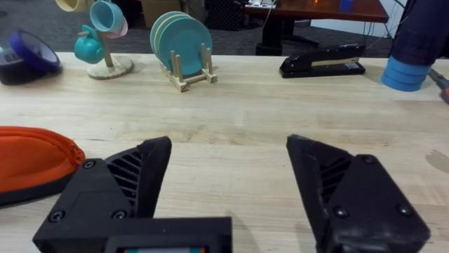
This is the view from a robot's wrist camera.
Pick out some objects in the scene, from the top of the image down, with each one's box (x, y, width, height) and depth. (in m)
1. light blue mug: [90, 0, 34, 32], 0.495 m
2. brown wooden desk: [245, 0, 144, 56], 1.370 m
3. wooden mug tree: [78, 0, 56, 79], 0.577 m
4. blue plate: [150, 11, 37, 43], 0.515 m
5. blue plate: [153, 14, 37, 44], 0.493 m
6. blue plate: [158, 17, 55, 58], 0.508 m
7. teal mug: [74, 25, 31, 39], 0.507 m
8. blue tape roll: [9, 30, 51, 42], 0.529 m
9. black stapler: [279, 44, 87, 34], 0.564 m
10. brown wooden desk: [0, 53, 449, 200], 0.380 m
11. blue tape roll: [387, 56, 44, 19], 0.508 m
12. blue tape roll: [384, 67, 43, 17], 0.514 m
13. blue tape roll: [381, 73, 41, 19], 0.513 m
14. orange pouch: [0, 126, 85, 81], 0.304 m

